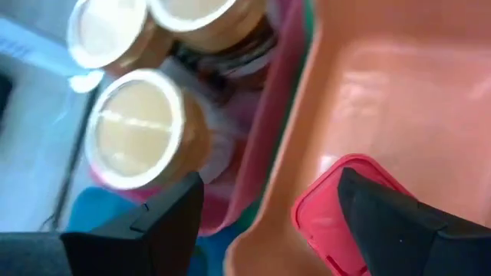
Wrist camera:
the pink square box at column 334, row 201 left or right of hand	Right
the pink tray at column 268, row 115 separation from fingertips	4.9 cm
